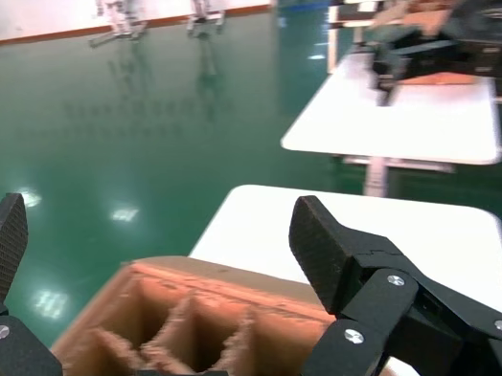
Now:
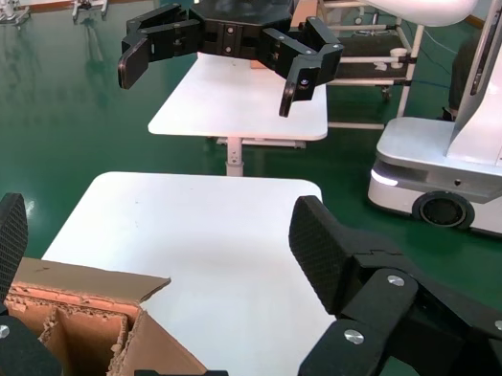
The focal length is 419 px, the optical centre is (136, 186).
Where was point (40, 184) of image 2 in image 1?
[154, 192]
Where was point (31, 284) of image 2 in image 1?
[223, 283]
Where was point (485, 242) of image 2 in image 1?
out of view
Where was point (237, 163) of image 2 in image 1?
[379, 184]
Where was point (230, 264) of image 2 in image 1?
hidden
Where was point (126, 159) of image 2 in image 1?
[240, 173]
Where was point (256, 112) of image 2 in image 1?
[406, 130]
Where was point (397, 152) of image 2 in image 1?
out of view
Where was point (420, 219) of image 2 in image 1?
out of view
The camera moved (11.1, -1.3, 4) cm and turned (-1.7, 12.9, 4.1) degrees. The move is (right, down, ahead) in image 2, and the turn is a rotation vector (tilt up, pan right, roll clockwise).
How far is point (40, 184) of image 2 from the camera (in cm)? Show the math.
In image 1: (154, 192)
Lens distortion: small
Without the rotation = (154, 192) rotated by (1.7, -12.9, -4.1) degrees = (59, 182)
Shift in x = 59 - 40 = 19 px
Pixels from centre = 59 - 136 = -77 px
Depth = (focal length · move right - pixels from centre · move ahead) / shift = (419 · 11.1 - (-77) · 4) / 19 = (4650.9 - (-308)) / 19 = 4958.9 / 19 = 261.0 cm
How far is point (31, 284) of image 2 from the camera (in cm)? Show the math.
In image 1: (223, 283)
Lens distortion: small
Without the rotation = (223, 283) rotated by (1.7, -12.9, -4.1) degrees = (133, 265)
Shift in x = 133 - 31 = 102 px
Pixels from centre = 133 - 136 = -3 px
Depth = (focal length · move right - pixels from centre · move ahead) / shift = (419 · 11.1 - (-3) · 4) / 102 = (4650.9 - (-12)) / 102 = 4662.9 / 102 = 45.7 cm
